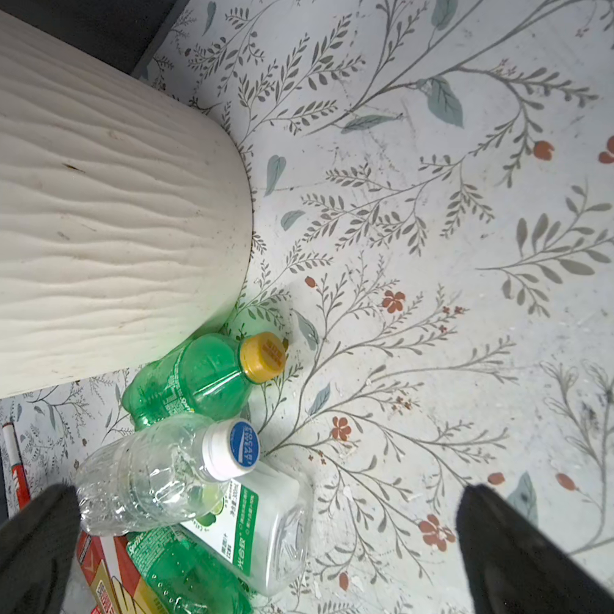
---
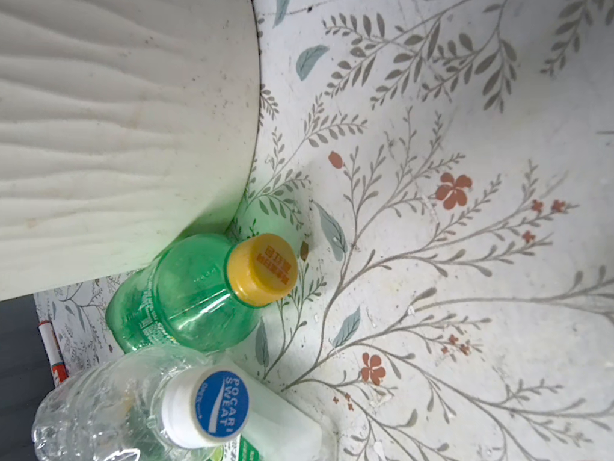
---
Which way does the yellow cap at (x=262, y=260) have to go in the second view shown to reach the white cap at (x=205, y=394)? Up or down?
down
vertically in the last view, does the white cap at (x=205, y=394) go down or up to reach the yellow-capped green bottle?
up
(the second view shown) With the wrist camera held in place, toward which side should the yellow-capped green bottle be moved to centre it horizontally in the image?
right
